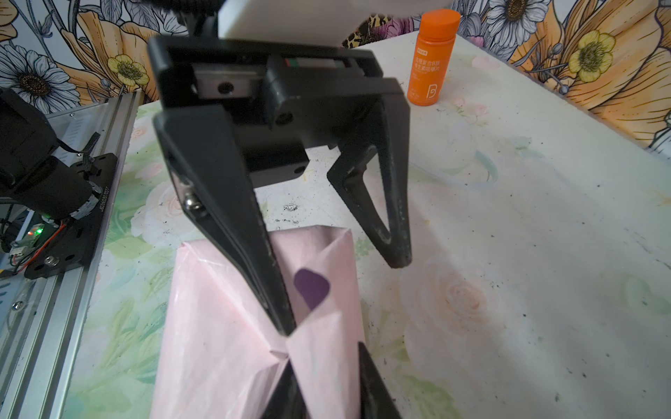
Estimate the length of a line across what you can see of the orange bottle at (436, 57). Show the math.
Real size ≈ 5.0 cm
Edge pixels: (414, 52), (448, 60)
Apparent size = √((448 - 414)² + (60 - 52)²) = 35 px
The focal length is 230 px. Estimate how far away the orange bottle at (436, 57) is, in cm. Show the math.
Depth = focal length · real size / apparent size = 230 · 5.0 / 35 = 32.9 cm
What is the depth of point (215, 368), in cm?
9.5
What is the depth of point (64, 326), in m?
0.253
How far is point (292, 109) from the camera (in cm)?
9.4
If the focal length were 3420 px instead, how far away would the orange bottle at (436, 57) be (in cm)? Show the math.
Depth = focal length · real size / apparent size = 3420 · 5.0 / 35 = 488.6 cm
